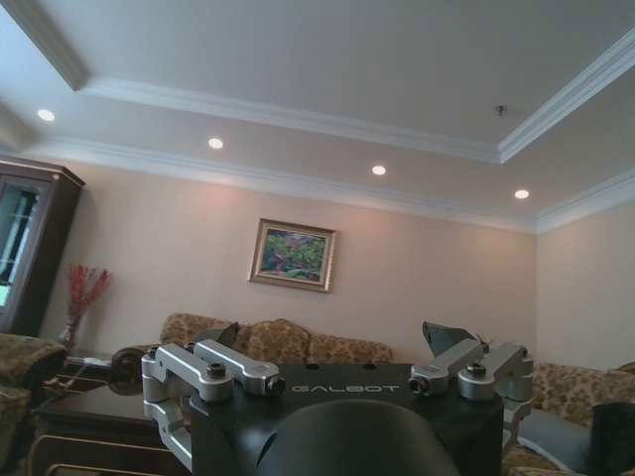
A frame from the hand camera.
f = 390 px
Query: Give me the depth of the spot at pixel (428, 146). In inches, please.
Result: The spot at pixel (428, 146) sits about 122.1 in away.
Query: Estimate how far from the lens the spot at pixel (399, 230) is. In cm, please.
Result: Estimated at 395.1 cm.
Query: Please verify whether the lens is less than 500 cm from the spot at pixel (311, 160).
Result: Yes.
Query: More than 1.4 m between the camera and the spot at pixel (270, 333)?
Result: Yes.
